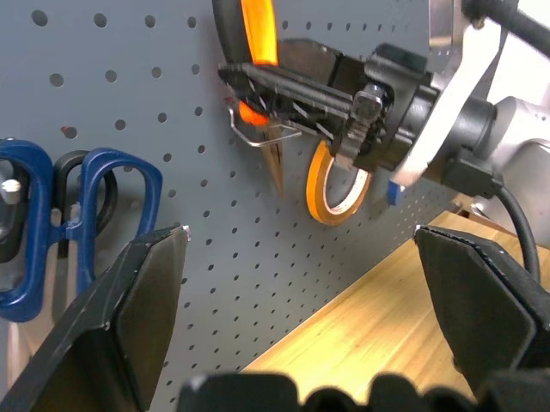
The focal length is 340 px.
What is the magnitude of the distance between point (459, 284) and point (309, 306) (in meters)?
0.34

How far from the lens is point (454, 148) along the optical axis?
0.17m

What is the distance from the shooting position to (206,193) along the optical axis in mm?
238

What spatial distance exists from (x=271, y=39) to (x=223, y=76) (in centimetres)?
3.3

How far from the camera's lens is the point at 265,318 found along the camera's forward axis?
1.159 feet

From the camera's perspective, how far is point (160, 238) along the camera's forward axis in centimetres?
8.6

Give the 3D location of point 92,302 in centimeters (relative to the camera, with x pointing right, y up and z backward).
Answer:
(-3.5, -1.8, -6.4)

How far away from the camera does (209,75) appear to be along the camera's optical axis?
0.671ft

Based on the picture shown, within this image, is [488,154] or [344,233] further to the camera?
[344,233]

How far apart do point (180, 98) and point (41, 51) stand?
0.07 m

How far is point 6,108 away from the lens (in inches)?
5.71

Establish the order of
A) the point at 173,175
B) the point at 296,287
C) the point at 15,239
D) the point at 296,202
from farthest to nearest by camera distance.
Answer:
the point at 296,287, the point at 296,202, the point at 173,175, the point at 15,239

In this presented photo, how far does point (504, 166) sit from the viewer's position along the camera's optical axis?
16.7 centimetres

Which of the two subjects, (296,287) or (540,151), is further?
(296,287)

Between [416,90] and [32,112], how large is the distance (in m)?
0.18

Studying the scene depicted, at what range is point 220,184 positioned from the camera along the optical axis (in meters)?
0.24

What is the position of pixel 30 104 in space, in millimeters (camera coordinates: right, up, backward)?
(-110, 47, -150)
